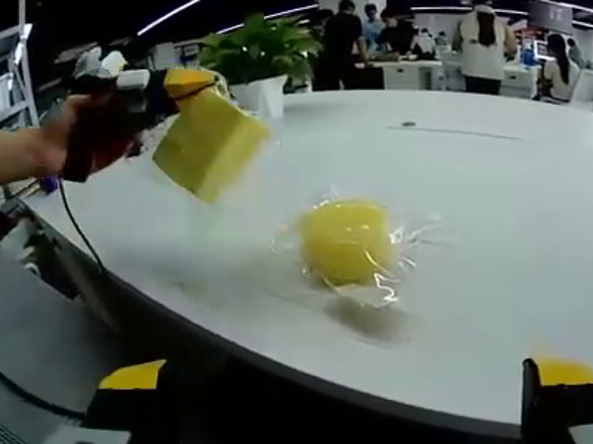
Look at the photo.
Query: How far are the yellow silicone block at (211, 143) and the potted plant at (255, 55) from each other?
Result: About 61.4 cm
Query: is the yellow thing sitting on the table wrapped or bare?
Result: It's wrapped in clear, crinkly plastic.
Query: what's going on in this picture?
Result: Someone's hand is on a black and yellow gripper holding a yellow block above a white table, with a plastic-wrapped yellow object on the table and a plant and people in the background.
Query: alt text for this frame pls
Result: A hand-held gripper holds a yellow block over a white table in a busy office, with another yellow item in clear wrap nearby.
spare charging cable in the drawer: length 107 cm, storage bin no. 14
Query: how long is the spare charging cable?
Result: The spare charging cable is 107 cm long.
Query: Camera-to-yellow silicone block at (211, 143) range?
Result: About 25.1 cm
